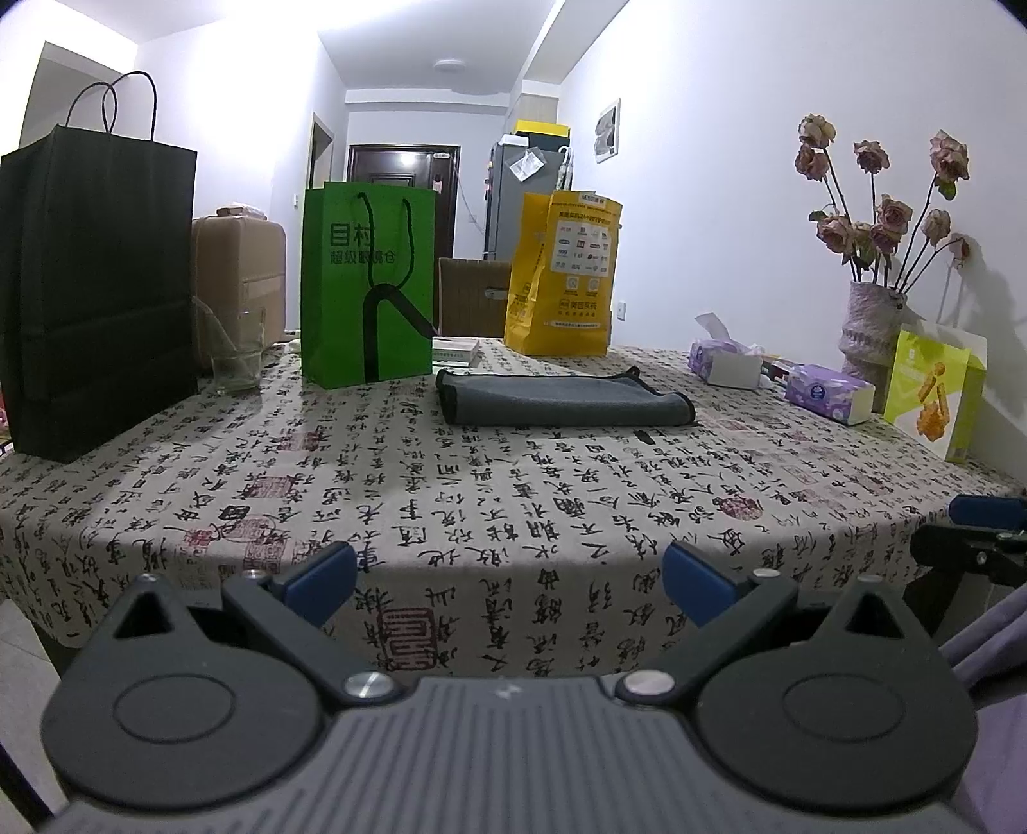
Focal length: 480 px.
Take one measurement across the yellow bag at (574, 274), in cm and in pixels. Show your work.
True size ≈ 19.0 cm
Opposite edges: (512, 269), (613, 278)
Size in the image = √((613 − 512)² + (278 − 269)²) = 101 px
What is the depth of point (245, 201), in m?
2.384
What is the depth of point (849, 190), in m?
0.807
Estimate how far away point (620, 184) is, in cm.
219.2
